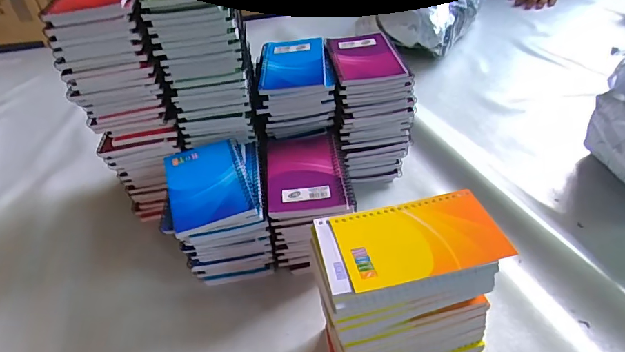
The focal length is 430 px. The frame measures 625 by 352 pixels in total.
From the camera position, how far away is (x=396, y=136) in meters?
0.574

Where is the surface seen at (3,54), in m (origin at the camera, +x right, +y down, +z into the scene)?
(-0.863, -0.338, 1.189)

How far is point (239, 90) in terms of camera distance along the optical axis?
1.678 ft

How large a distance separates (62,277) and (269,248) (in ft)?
0.872

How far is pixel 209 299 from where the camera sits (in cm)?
48.4

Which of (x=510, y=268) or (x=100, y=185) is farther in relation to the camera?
(x=100, y=185)

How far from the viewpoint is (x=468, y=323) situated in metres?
0.376

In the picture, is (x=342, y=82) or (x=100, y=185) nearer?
(x=342, y=82)

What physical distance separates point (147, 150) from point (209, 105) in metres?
0.102

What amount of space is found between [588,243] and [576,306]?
110 mm

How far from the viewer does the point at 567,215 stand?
542mm

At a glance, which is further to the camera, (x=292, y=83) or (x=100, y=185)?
(x=100, y=185)

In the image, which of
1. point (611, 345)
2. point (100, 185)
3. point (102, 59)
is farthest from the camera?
point (100, 185)

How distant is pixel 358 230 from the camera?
1.170 ft

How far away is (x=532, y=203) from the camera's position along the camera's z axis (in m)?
0.557

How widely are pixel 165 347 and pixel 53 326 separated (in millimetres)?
134

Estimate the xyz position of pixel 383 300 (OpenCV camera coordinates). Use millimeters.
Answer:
(52, 92, 316)

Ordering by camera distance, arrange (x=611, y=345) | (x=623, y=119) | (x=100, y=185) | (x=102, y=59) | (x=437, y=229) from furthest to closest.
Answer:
(x=100, y=185), (x=623, y=119), (x=102, y=59), (x=611, y=345), (x=437, y=229)

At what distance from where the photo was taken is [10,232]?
60.2 centimetres

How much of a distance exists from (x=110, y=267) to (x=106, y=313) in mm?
70

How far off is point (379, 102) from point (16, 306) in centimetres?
49.4

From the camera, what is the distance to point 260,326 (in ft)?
1.498

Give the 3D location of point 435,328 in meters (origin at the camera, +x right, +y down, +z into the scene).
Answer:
(0.106, 0.132, 0.368)
